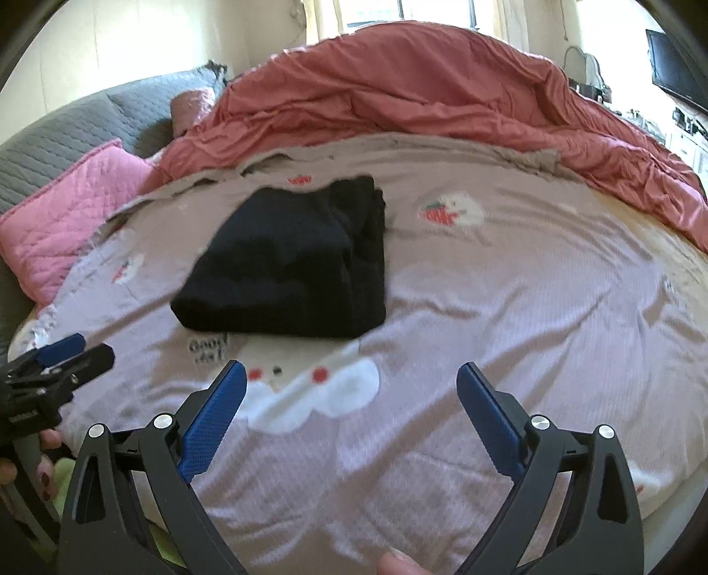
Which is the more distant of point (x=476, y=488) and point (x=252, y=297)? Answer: Point (x=252, y=297).
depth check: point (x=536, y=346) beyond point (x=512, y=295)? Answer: No.
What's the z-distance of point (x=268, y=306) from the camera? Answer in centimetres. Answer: About 21.6 cm.
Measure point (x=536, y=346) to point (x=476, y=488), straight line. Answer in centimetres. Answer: About 12.0 cm.
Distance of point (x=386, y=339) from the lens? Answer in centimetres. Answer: About 20.4 cm.
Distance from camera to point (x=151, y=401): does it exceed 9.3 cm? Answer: Yes.
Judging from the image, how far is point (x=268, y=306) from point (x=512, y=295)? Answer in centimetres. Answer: About 22.0 cm.
